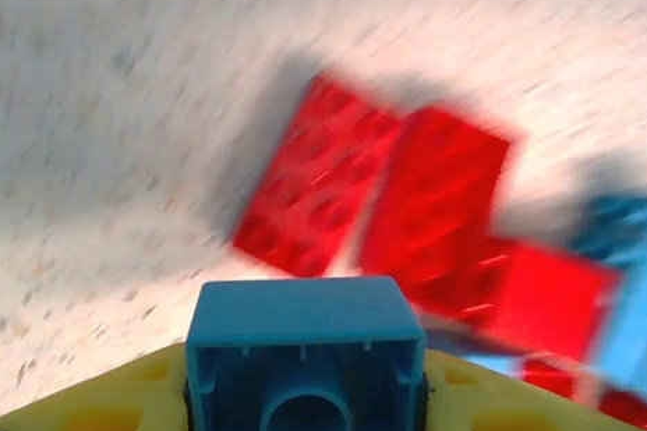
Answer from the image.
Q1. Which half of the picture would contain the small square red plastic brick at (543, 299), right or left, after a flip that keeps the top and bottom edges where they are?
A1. left

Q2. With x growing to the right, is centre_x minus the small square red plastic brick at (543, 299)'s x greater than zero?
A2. no

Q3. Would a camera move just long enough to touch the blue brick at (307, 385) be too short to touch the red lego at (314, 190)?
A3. yes

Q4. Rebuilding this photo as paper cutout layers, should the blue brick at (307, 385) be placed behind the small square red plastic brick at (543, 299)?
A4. no

